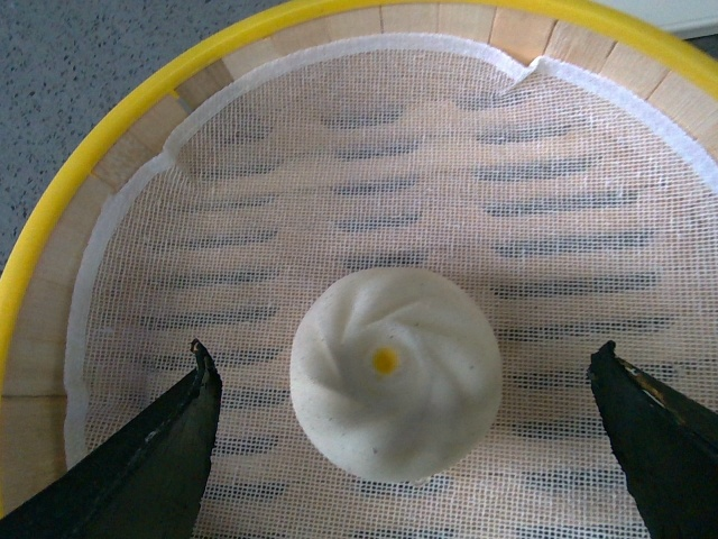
- Where is the cream-white bun @ (393,371) left-right relative to the gripper fingers, and how far?
- Maybe 0.1 centimeters left.
